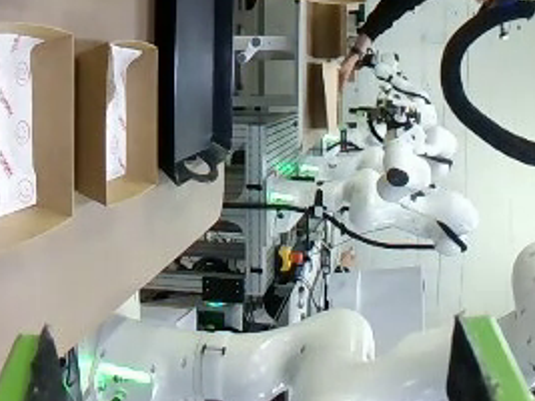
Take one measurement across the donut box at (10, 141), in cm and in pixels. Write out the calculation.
Actual size ~ 15.5 cm
Edges: (10, 23), (10, 247)
Size in pixels = 247 - 23 = 224 px
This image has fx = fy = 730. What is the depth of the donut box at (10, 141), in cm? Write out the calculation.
Distance = focal length * actual size / size in pixels = 730 * 15.5 / 224 = 50.5 cm
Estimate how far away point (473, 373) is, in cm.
12.1
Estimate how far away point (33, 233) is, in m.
0.499
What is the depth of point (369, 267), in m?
2.773
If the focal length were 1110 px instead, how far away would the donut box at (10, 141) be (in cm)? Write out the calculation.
Distance = focal length * actual size / size in pixels = 1110 * 15.5 / 224 = 76.8 cm
